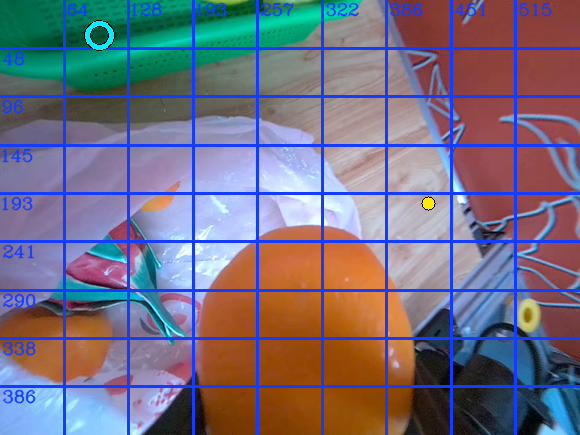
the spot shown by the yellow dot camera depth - 40 centimeters
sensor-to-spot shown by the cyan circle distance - 27 centimeters
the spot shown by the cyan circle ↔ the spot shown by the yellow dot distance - 48 centimeters
